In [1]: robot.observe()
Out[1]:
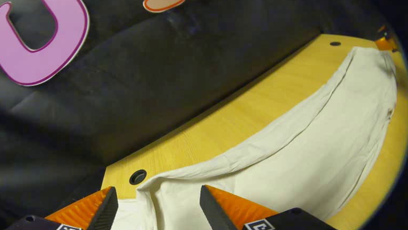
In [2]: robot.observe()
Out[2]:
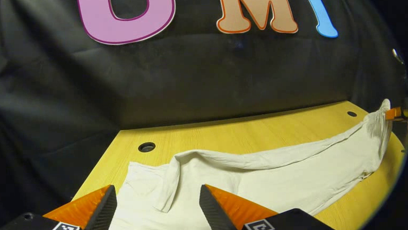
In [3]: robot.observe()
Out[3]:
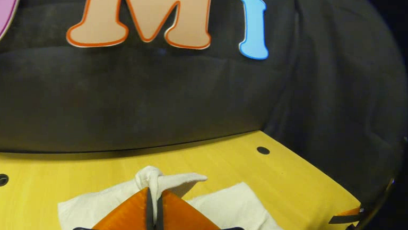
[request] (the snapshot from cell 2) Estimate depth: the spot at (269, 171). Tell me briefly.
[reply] Estimated at 35.2 centimetres.
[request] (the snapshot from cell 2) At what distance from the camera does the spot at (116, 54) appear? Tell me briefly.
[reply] About 39.2 centimetres from the camera.
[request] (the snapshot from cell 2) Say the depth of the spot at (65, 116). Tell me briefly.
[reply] Its depth is about 44.2 centimetres.
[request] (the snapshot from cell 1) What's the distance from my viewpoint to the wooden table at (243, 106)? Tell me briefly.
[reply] Roughly 47.7 centimetres.
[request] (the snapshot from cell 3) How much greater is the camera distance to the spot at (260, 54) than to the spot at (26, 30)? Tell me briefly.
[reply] The spot at (260, 54) is farther by 41.0 centimetres.
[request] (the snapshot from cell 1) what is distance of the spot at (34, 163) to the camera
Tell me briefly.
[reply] The spot at (34, 163) sits about 30.9 centimetres away.
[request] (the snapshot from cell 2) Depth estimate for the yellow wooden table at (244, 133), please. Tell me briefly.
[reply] Close to 55.3 centimetres.
